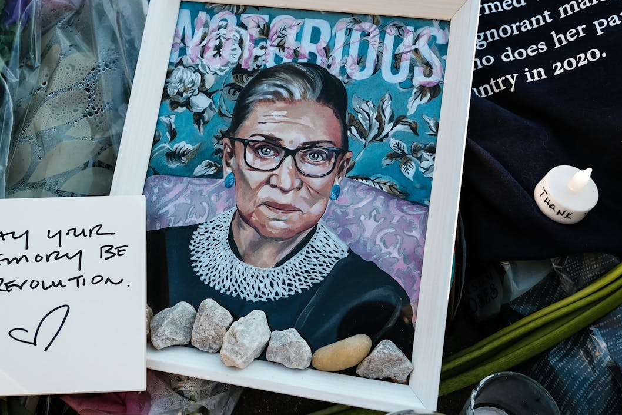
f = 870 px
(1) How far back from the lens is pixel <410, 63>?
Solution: around 55.5 centimeters
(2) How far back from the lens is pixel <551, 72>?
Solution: around 60.0 centimeters
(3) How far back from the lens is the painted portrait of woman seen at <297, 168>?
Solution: around 54.4 centimeters
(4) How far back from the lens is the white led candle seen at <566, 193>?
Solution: around 55.0 centimeters
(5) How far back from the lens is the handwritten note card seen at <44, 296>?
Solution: around 51.0 centimeters
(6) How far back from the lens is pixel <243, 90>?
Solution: around 56.5 centimeters
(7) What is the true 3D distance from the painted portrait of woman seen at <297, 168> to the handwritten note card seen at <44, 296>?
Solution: around 17.1 centimeters
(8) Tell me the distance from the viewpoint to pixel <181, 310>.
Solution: around 52.0 centimeters
